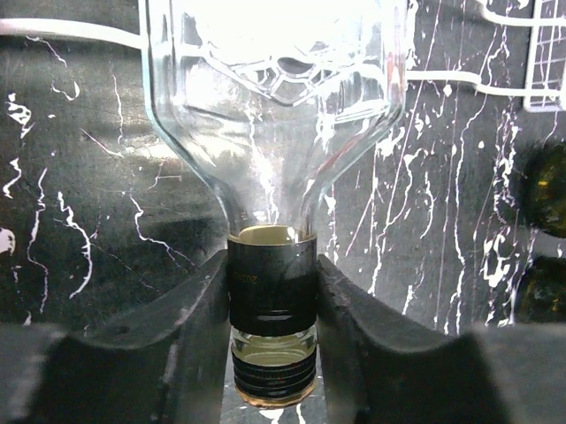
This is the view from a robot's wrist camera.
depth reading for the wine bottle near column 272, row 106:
4.2 inches.
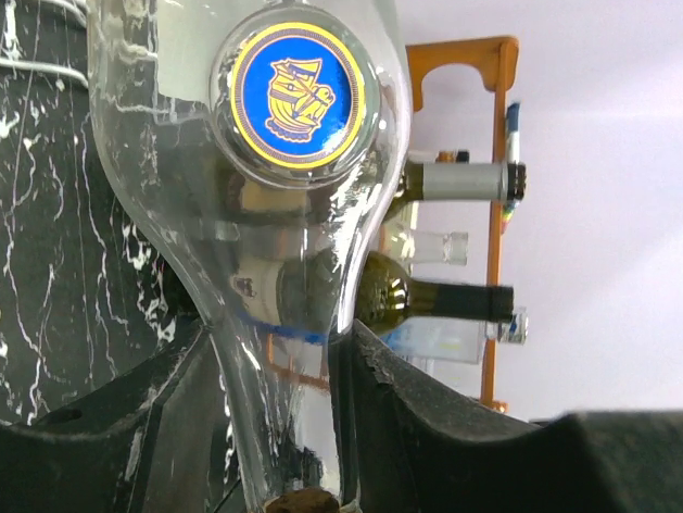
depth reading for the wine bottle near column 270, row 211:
4.2 inches.
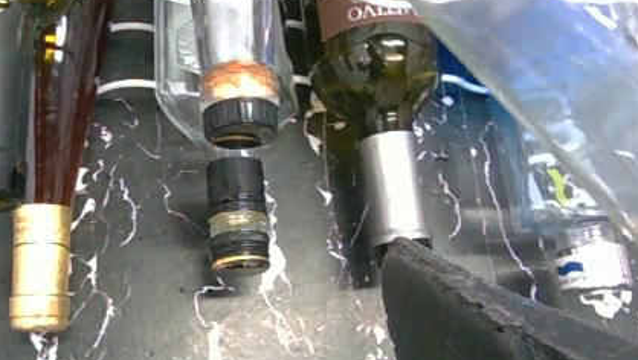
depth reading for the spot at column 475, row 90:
17.1 inches.
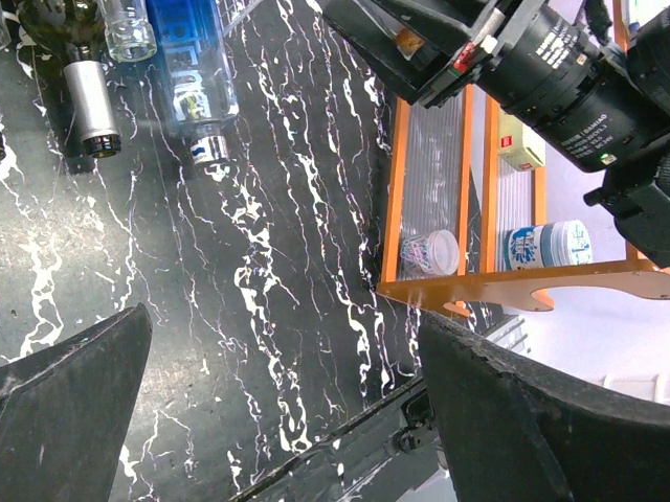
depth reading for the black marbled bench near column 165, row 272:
16.1 inches.
